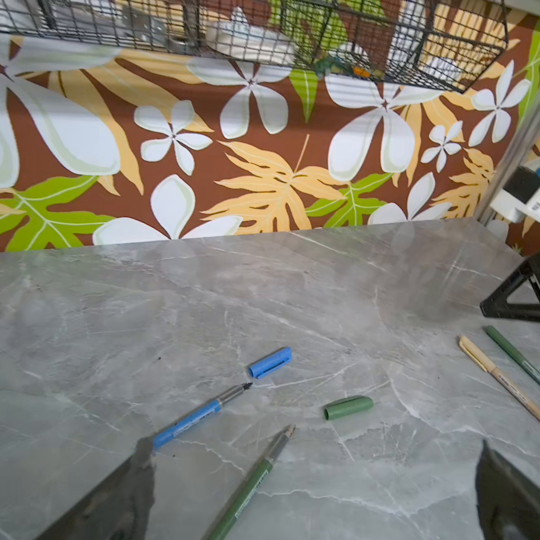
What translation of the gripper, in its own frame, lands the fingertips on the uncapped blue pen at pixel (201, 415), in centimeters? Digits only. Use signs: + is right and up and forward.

(-11.4, -17.1, 17.7)

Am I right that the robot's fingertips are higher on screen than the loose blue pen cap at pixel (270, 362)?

nope

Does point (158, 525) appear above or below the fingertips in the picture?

below

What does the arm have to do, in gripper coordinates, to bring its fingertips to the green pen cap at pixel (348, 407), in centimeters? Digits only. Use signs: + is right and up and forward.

(4.0, -19.2, 20.7)

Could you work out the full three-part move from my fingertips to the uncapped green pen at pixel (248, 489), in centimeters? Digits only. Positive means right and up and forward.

(-5.9, -19.6, 12.1)

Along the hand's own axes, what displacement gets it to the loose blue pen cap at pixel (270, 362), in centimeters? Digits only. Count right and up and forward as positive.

(-5.2, -16.3, 24.7)

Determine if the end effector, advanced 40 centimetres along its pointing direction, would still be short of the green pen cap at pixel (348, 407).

nope

